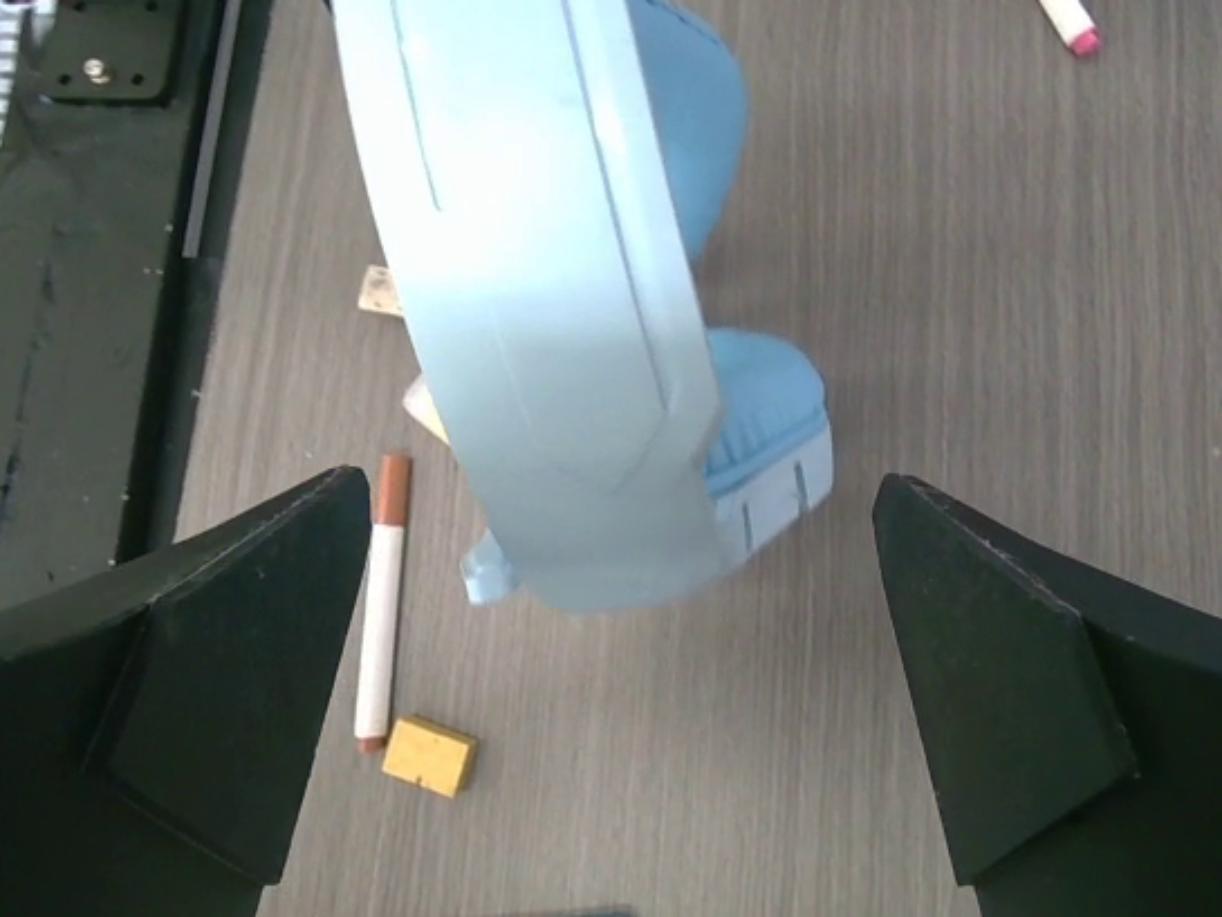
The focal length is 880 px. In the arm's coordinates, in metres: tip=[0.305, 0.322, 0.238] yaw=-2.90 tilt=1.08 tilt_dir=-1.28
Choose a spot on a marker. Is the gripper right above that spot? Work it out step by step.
Marker: pixel (389, 525)
Where the gripper would land: (617, 497)
Error right in the picture ≈ -0.121 m
Error up in the picture ≈ 0.007 m (measured in the arm's xy plane; from this camera angle, the point appears below the landing spot)
Picture right, in the arm's axes = (cos(yaw), sin(yaw)) = (cos(-2.90), sin(-2.90)) = (-0.971, -0.239)
Picture up, in the arm's axes = (-sin(yaw), cos(yaw)) = (0.239, -0.971)
Move = error right * picture right + error up * picture up = -0.121 * (-0.971, -0.239) + 0.007 * (0.239, -0.971) = (0.119, 0.022) m
Goal = tip + move = (0.305, 0.322) + (0.119, 0.022) = (0.424, 0.344) m
Distance to move = sqrt(0.119^2 + 0.022^2) = 0.121 m
Lined up (within 0.02 m)? 0.121 >= 0.02, so no
